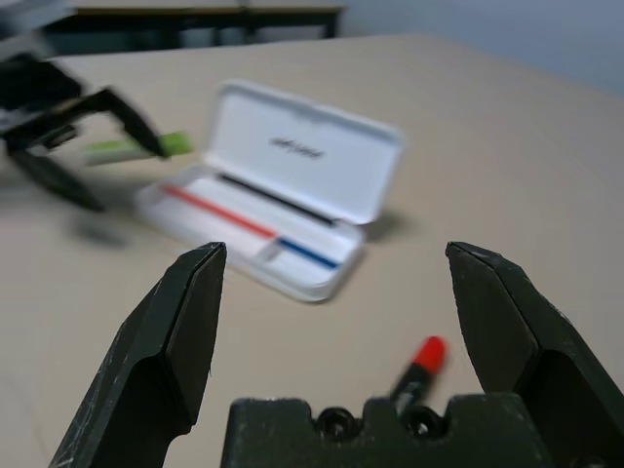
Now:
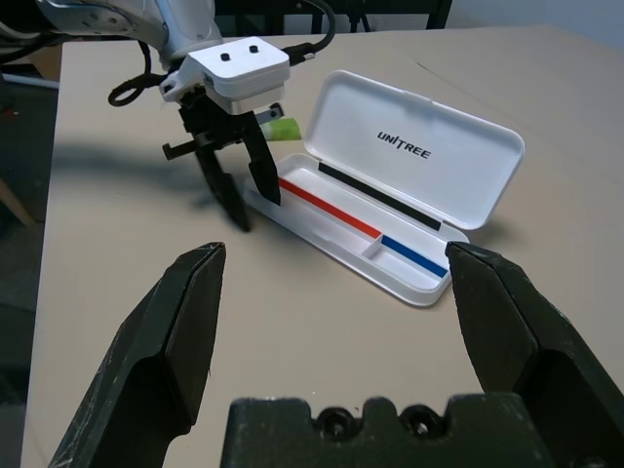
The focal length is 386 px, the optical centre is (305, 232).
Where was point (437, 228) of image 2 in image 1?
[331, 226]
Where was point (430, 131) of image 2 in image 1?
[317, 133]
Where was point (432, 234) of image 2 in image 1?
[328, 231]
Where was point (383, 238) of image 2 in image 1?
[281, 239]
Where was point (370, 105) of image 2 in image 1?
[260, 112]
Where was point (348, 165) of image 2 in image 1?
[244, 171]
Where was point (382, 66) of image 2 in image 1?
[277, 75]
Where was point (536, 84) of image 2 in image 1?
[418, 88]
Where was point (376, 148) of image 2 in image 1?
[271, 153]
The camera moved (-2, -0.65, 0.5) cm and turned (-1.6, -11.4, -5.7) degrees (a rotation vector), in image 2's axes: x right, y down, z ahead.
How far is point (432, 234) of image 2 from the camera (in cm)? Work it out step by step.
Match in image 1: (328, 231)
Lens distortion: small
With the camera's turn undone = (328, 231) rotated by (1.6, 11.4, 5.7) degrees = (407, 226)
Parallax in x = 407 − 432 = -25 px
Pixels from centre = 407 − 305 = 102 px
Depth = (focal length × move right − pixels from centre × move ahead) ÷ parallax = (386 × (-2) − 102 × 0.5) ÷ (-25) = (-772 − 51) ÷ (-25) = -823 ÷ (-25) = 32.9 cm
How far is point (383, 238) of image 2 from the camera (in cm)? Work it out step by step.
Match in image 1: (281, 239)
Lens distortion: small
With the camera's turn undone = (281, 239) rotated by (1.6, 11.4, 5.7) degrees = (358, 230)
Parallax in x = 358 − 383 = -25 px
Pixels from centre = 358 − 305 = 53 px
Depth = (focal length × move right − pixels from centre × move ahead) ÷ parallax = (386 × (-2) − 53 × 0.5) ÷ (-25) = (-772 − 26.5) ÷ (-25) = -798.5 ÷ (-25) = 31.9 cm
